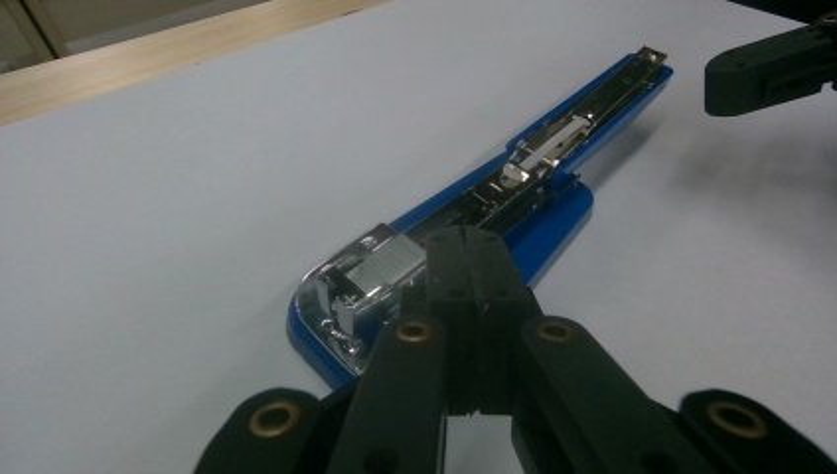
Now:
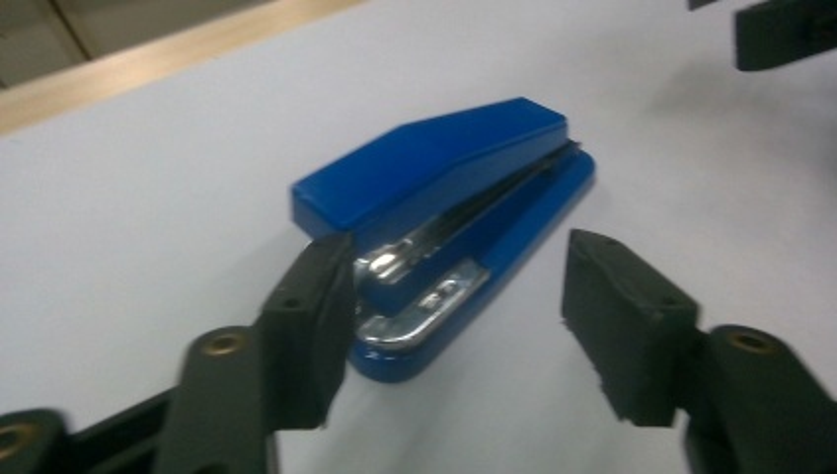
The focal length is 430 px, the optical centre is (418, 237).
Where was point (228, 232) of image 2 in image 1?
[212, 257]
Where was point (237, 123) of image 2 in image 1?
[223, 136]
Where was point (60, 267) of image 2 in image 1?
[21, 294]
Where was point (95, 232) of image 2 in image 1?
[64, 253]
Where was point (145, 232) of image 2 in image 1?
[120, 255]
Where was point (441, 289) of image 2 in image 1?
hidden
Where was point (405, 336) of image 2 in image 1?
hidden
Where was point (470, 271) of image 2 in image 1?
hidden
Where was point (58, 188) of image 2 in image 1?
[20, 202]
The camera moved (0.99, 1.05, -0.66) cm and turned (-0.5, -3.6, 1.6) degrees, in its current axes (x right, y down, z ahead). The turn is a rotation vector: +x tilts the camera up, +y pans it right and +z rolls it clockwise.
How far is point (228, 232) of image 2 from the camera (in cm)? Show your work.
Match in image 1: (212, 257)
Lens distortion: small
With the camera's turn undone = (212, 257) rotated by (0.5, 3.6, -1.6) degrees = (245, 258)
Disparity in y = 258 - 232 = 26 px
Pixels from centre = 258 - 237 = 21 px
Depth = (focal length * move down - pixels from centre * move ahead) / disparity = (430 * 1.05 - 21 * (-0.66)) / 26 = (451.5 - (-13.86)) / 26 = 465.36 / 26 = 17.9 cm
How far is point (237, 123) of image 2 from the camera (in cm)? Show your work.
Match in image 1: (223, 136)
Lens distortion: small
With the camera's turn undone = (223, 136) rotated by (0.5, 3.6, -1.6) degrees = (252, 140)
Disparity in y = 140 - 123 = 17 px
Pixels from centre = 140 - 237 = -97 px
Depth = (focal length * move down - pixels from centre * move ahead) / disparity = (430 * 1.05 - (-97) * (-0.66)) / 17 = (451.5 - 64.02) / 17 = 387.48 / 17 = 22.8 cm
